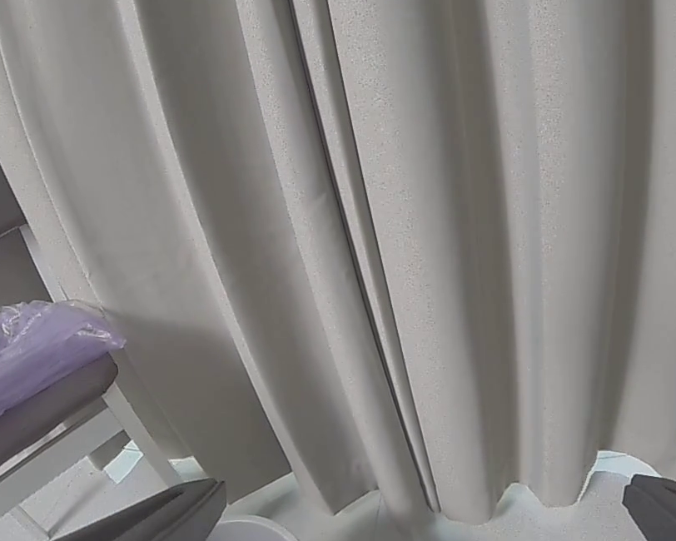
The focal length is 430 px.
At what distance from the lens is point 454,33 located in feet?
1.186

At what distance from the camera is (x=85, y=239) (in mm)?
546

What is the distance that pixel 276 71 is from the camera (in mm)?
353

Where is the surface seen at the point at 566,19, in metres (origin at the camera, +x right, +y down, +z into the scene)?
(0.181, -0.210, 0.290)

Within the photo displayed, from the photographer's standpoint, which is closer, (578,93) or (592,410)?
(578,93)

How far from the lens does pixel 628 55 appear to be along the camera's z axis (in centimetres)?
34.6

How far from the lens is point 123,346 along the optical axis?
61.6 cm

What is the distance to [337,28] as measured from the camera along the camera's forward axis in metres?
0.336

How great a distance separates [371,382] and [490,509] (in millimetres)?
327

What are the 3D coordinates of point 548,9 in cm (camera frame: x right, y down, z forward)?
(16.6, -21.8, 29.3)

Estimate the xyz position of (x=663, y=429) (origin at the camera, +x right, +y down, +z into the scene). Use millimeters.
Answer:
(489, 248, 514)

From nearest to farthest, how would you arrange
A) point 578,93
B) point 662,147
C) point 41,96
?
point 578,93 < point 662,147 < point 41,96

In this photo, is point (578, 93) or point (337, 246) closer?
point (578, 93)

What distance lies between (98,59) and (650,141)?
65.7 centimetres

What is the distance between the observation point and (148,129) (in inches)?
20.86

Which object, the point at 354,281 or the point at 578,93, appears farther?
the point at 354,281

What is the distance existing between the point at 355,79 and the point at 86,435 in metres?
0.537

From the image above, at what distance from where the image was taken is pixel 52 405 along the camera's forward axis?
0.476 metres

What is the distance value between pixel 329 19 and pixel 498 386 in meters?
0.470

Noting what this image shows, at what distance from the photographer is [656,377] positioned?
0.491m

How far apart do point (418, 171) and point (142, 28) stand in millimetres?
303

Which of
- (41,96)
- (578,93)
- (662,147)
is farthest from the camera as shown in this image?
(41,96)

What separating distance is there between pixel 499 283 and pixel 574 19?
0.297 m
